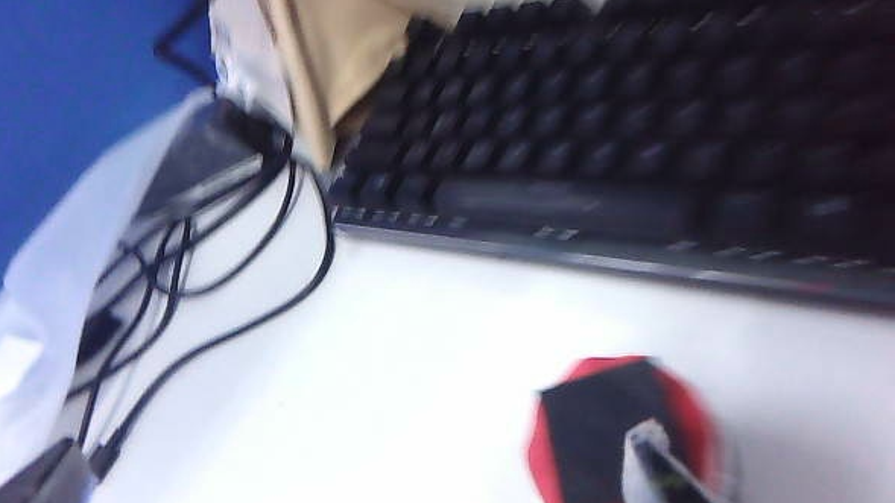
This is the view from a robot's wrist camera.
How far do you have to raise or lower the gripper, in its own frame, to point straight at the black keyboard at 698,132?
Shift 0.039 m down.
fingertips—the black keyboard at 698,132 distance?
0.205 m from the fingertips.
